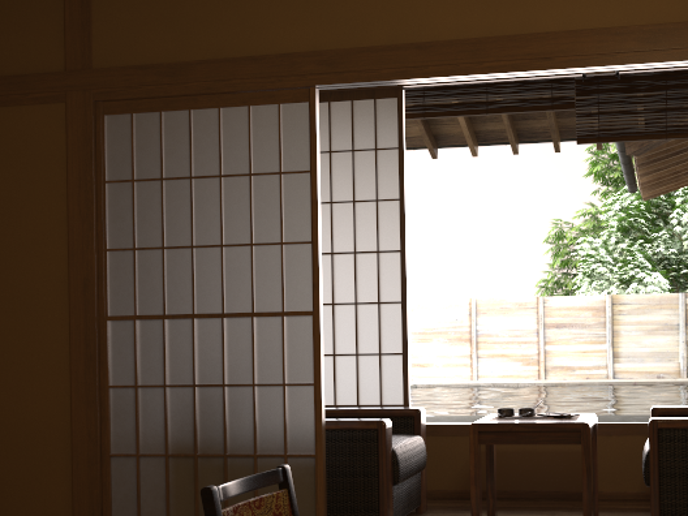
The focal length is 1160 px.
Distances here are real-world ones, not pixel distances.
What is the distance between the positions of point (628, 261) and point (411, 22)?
1186 cm

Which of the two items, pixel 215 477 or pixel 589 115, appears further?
pixel 215 477

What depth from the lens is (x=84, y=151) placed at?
16.7 ft

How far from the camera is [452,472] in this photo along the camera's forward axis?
6.27 meters

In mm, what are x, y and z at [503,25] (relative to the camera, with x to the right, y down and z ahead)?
(640, -927, 4635)

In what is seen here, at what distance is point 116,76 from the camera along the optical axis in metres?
5.06

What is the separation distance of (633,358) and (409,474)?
23.5 feet

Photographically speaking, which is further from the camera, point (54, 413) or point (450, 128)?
point (450, 128)

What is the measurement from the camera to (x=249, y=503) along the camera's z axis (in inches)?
120

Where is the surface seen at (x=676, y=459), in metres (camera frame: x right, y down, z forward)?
(1.38, 0.83, 4.68)

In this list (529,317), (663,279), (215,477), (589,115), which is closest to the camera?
(589,115)

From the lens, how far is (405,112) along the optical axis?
6.55 m

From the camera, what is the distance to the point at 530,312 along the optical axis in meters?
12.3

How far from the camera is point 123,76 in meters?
5.06

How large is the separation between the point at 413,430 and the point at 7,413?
1.93 m

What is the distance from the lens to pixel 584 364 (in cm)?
1207

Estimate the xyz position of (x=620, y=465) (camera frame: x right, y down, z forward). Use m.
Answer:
(1.47, 1.11, 6.03)

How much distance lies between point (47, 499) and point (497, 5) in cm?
283

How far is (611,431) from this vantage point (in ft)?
19.8

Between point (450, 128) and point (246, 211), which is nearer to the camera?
point (450, 128)

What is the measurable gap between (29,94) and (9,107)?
0.36 ft

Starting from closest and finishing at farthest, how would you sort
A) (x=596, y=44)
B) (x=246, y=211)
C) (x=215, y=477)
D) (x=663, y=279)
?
(x=596, y=44) < (x=215, y=477) < (x=246, y=211) < (x=663, y=279)

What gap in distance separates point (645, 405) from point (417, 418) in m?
3.11
